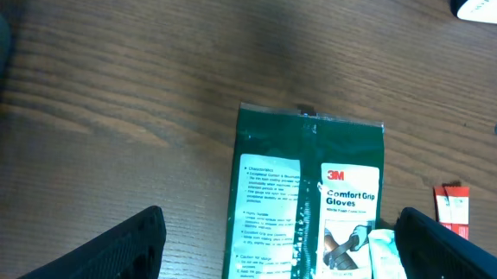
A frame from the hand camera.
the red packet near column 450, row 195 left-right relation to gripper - Right.
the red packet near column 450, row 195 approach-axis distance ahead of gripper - 0.144 metres.
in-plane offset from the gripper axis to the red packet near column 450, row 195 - 0.169 metres right and 0.111 metres down.
